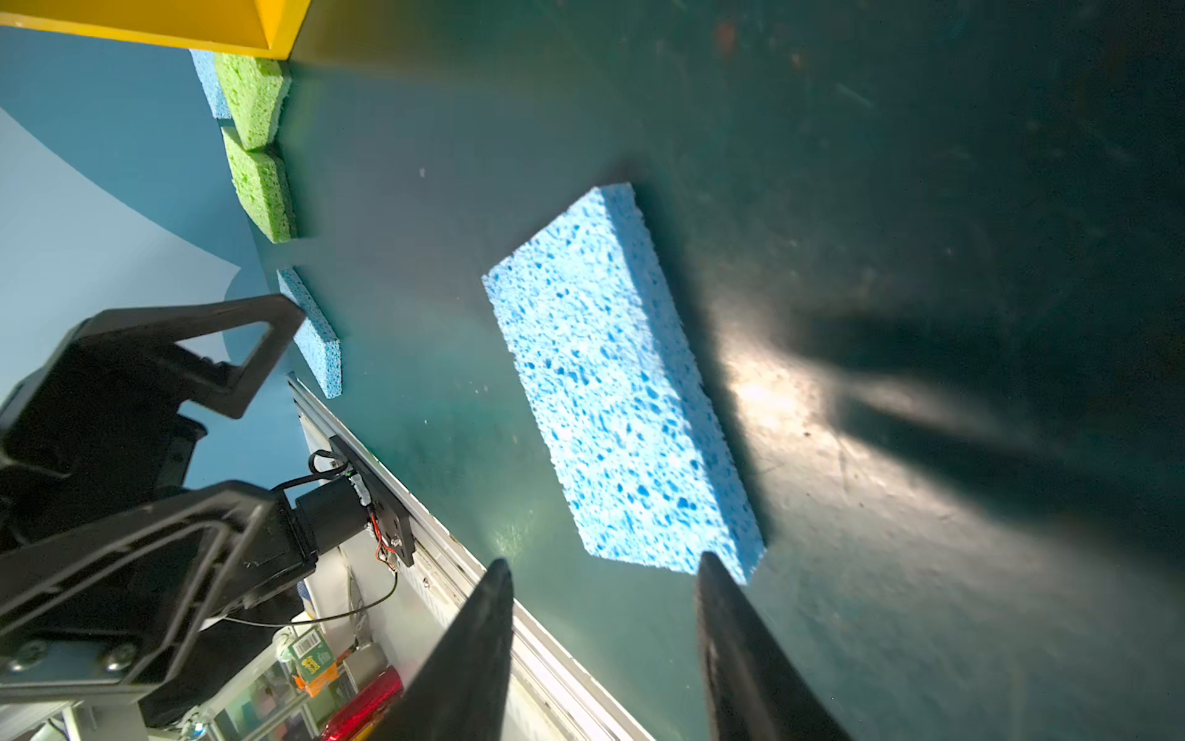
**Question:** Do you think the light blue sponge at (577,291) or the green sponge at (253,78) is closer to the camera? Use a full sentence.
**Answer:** For the light blue sponge at (577,291) versus the green sponge at (253,78), closer to the camera is the light blue sponge.

